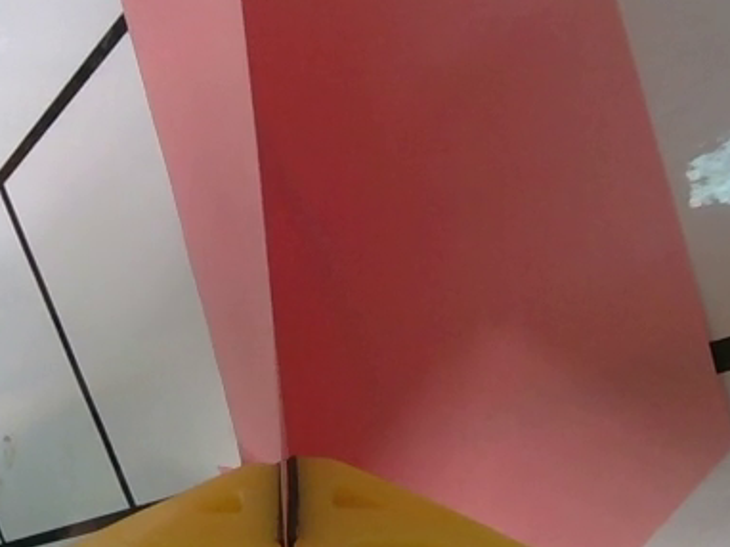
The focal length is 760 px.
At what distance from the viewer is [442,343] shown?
0.409ft

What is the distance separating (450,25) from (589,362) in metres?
0.052

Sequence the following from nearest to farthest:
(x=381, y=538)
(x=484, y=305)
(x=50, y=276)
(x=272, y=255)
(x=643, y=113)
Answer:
(x=381, y=538) → (x=643, y=113) → (x=484, y=305) → (x=272, y=255) → (x=50, y=276)

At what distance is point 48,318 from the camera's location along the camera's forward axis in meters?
0.203

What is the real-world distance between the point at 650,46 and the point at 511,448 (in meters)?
0.062

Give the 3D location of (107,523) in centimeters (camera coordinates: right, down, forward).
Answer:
(-7.2, 7.0, 21.0)

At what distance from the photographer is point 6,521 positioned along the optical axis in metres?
0.257

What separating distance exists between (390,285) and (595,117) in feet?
0.142

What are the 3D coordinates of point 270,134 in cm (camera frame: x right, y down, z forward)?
(-1.7, -2.5, 13.5)

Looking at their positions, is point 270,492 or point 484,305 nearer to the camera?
point 270,492

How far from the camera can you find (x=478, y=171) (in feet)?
0.371

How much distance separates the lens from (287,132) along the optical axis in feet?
0.436

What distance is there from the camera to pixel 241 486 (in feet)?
0.272

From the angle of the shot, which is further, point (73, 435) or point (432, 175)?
point (73, 435)

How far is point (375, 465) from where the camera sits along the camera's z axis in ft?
0.458

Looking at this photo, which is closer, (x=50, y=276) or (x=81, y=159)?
(x=81, y=159)

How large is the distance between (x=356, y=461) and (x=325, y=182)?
5.2 centimetres

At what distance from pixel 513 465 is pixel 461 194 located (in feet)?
0.141

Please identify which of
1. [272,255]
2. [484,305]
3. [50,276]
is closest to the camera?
[484,305]

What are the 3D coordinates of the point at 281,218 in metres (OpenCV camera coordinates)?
(-0.015, -0.010, 0.139)

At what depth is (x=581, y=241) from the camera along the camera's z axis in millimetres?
107

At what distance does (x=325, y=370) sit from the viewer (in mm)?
141

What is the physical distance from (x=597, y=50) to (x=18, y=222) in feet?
0.537
